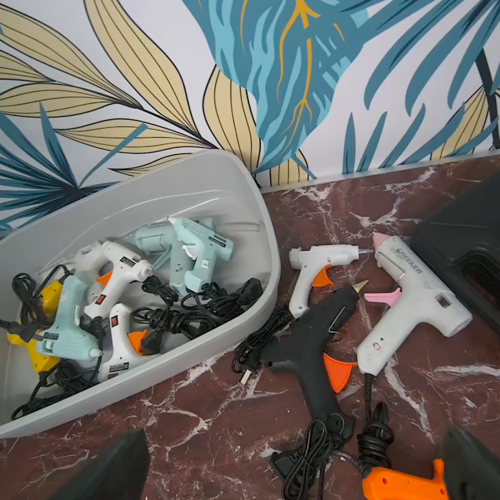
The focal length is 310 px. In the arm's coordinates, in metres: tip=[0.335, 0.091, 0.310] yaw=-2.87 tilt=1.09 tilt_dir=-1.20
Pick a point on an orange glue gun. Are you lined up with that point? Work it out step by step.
Orange glue gun: pixel (409, 495)
Going straight down, the gripper lands at: (345, 490)
Gap right in the image ≈ 0.060 m
Gap up in the image ≈ -0.004 m
Image right, in the arm's axes = (cos(yaw), sin(yaw)) = (cos(-2.87), sin(-2.87)) = (-0.963, -0.268)
Image up, in the arm's axes = (-sin(yaw), cos(yaw)) = (0.268, -0.963)
Move = gap right × image right + gap up × image up = 0.060 × (-0.963, -0.268) + (-0.004) × (0.268, -0.963) = (-0.059, -0.012) m
New position = tip + move = (0.335, 0.091) + (-0.059, -0.012) = (0.276, 0.079) m
Length of the move = √((-0.059)² + (-0.012)²) = 0.060 m
Lined up (within 0.02 m)? 0.060 ≥ 0.02, so no
